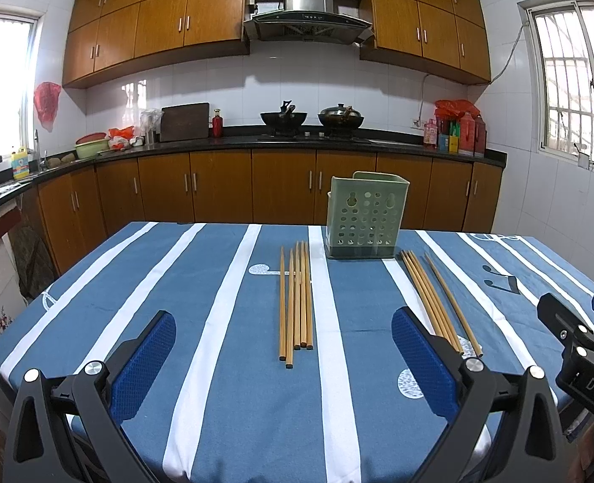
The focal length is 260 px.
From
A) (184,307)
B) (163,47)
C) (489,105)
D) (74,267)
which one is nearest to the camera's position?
(184,307)

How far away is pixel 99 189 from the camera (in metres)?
1.421

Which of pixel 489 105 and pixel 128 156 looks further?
pixel 489 105

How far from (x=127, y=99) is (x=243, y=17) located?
4.071 ft

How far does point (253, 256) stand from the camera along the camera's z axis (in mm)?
447

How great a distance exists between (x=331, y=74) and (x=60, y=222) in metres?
2.169

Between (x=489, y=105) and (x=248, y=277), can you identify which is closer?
(x=248, y=277)

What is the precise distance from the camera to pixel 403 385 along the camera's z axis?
21.3 centimetres

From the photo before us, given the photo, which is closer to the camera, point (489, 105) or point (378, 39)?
point (378, 39)

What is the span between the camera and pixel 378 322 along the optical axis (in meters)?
0.302

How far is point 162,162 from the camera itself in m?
1.397

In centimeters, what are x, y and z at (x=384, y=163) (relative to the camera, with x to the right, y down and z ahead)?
(54.5, -47.7, 150.2)

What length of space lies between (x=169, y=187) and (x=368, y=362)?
1571mm

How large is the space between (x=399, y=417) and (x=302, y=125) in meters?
1.996

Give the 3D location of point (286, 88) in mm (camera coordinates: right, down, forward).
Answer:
(-73, -1178, 1766)

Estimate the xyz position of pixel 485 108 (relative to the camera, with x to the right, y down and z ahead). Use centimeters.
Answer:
(165.7, -113.0, 159.2)

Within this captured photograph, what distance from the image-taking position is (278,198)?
1.553 meters

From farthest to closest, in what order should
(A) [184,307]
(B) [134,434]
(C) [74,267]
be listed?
1. (C) [74,267]
2. (A) [184,307]
3. (B) [134,434]

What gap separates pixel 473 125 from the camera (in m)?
1.559

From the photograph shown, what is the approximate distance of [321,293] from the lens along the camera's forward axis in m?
0.358

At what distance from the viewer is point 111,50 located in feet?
3.829

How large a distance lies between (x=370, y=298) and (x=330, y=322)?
0.256 ft

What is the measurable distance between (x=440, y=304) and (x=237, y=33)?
1815 millimetres
